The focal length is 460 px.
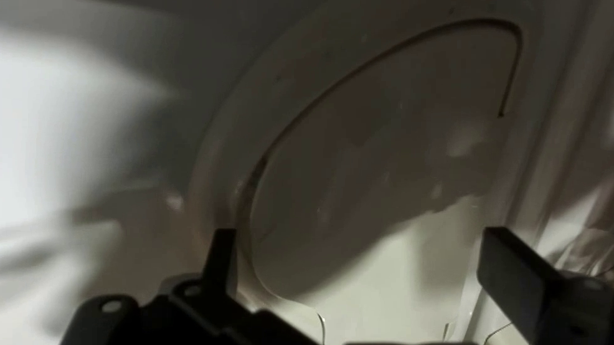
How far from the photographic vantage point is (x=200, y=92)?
0.121m

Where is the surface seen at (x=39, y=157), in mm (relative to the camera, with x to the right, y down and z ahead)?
(-69, -4, 113)

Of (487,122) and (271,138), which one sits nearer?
(271,138)

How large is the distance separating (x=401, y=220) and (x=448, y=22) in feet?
0.300

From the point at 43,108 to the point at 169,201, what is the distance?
0.048 meters

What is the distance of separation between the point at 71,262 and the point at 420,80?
126mm

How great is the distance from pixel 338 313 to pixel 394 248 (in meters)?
0.045

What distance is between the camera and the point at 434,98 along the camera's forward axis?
158mm

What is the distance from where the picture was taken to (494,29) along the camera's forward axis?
0.149 m

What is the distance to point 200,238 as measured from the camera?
154 mm

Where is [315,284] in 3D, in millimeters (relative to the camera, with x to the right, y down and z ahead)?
(4, 49, 200)

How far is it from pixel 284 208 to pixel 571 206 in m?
0.228

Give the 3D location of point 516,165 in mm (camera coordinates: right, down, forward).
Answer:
(102, -3, 232)

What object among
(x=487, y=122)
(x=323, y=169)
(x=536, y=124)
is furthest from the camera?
(x=536, y=124)

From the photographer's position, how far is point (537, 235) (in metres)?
0.312

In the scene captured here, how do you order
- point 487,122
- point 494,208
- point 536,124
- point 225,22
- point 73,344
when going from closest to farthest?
point 73,344, point 225,22, point 487,122, point 536,124, point 494,208

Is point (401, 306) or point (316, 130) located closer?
point (316, 130)

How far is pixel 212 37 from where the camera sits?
112 mm

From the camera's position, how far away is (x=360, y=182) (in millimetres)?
170

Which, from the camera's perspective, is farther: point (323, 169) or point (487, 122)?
point (487, 122)

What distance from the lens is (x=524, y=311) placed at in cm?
13.6

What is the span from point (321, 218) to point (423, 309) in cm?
15.5

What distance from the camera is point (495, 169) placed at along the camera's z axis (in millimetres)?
217
